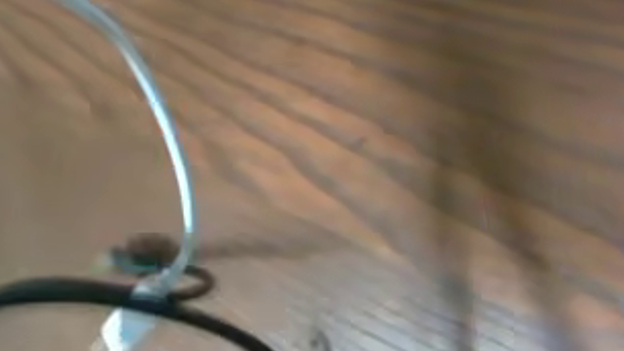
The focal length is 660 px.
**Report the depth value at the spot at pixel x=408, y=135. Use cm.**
23.4 centimeters.

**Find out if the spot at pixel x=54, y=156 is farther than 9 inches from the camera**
Yes.

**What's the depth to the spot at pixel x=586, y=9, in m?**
0.210 meters.

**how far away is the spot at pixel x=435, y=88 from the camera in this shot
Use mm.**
232 millimeters.

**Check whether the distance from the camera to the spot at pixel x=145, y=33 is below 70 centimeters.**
Yes.

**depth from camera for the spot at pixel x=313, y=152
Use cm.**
25.4 centimeters.

